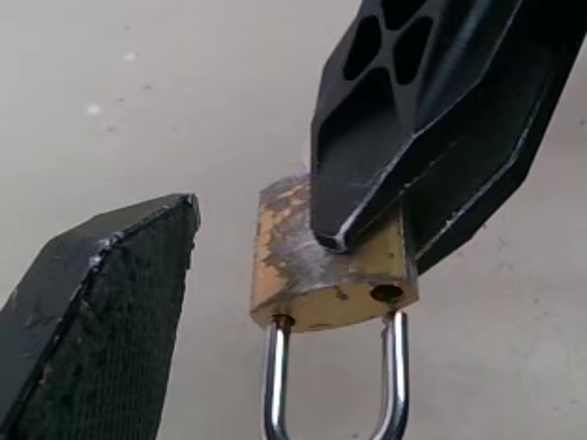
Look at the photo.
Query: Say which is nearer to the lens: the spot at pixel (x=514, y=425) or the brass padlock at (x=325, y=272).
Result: the brass padlock at (x=325, y=272)
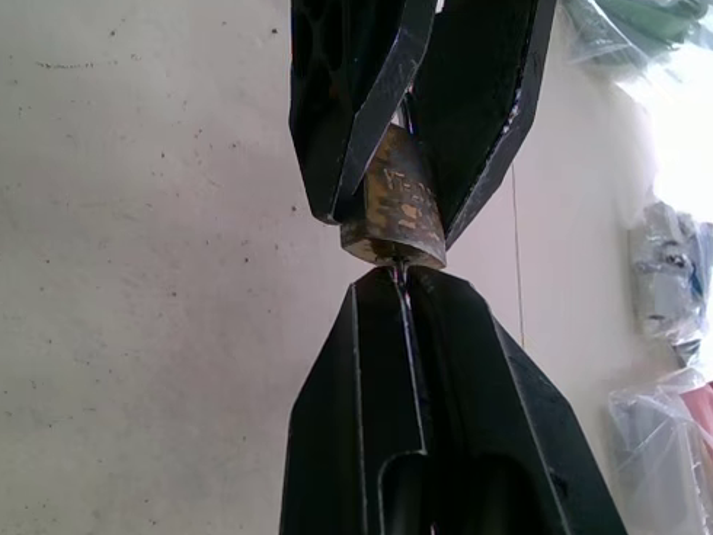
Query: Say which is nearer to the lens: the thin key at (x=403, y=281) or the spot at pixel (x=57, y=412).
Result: the thin key at (x=403, y=281)
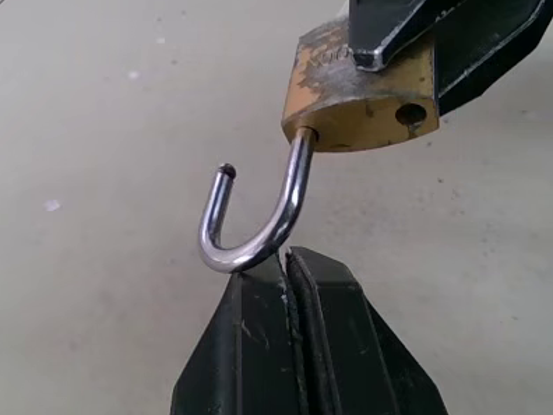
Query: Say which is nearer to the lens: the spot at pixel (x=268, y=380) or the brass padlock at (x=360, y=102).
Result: the spot at pixel (x=268, y=380)
